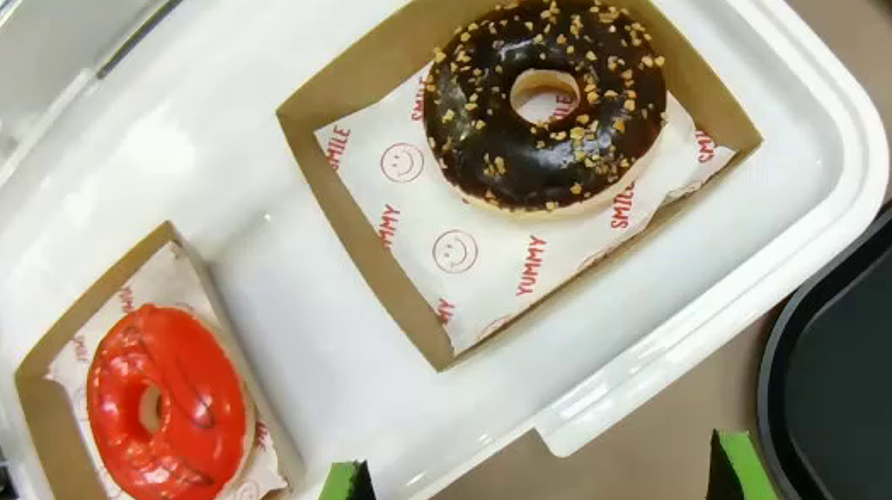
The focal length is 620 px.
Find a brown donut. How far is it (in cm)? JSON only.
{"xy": [514, 164], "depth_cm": 21.0}
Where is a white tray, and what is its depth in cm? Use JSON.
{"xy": [174, 138], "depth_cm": 28.6}
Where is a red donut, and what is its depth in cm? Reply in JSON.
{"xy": [167, 402], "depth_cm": 22.1}
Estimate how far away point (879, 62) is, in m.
0.229
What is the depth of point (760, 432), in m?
0.213
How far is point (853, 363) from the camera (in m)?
0.216
